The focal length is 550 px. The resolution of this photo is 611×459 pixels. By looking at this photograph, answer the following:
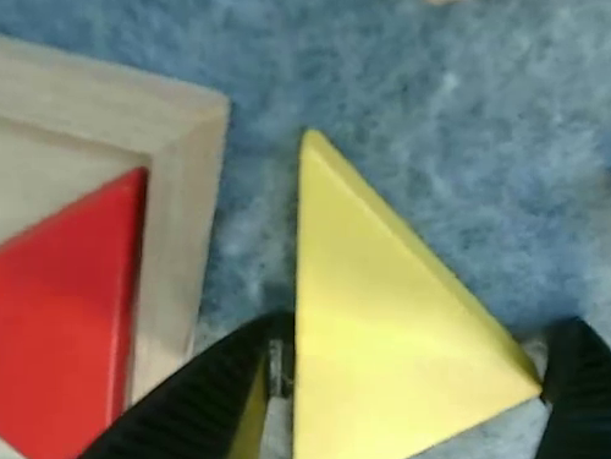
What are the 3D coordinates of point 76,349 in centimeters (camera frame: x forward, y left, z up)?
(10.4, 4.2, -2.2)

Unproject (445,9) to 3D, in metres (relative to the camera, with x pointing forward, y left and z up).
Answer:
(0.074, -0.019, 0.030)

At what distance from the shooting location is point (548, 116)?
0.080 m

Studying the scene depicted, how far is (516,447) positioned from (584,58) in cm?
8.5

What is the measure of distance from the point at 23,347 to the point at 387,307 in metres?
0.068

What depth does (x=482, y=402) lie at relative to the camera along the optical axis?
0.103 m

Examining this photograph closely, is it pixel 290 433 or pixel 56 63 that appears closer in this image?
pixel 56 63

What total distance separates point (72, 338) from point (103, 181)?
0.100ft

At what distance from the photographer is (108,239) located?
3.57 inches

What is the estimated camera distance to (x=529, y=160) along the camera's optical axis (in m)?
0.084

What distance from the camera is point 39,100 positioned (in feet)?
0.263

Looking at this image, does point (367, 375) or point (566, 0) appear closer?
point (566, 0)

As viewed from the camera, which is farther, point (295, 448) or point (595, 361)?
point (295, 448)

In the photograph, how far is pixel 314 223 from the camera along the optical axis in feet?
0.295

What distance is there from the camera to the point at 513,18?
7.3 cm

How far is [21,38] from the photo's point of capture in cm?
8.3

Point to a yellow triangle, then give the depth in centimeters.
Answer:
(378,329), 9.9 centimeters

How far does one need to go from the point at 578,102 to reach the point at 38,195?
0.288ft
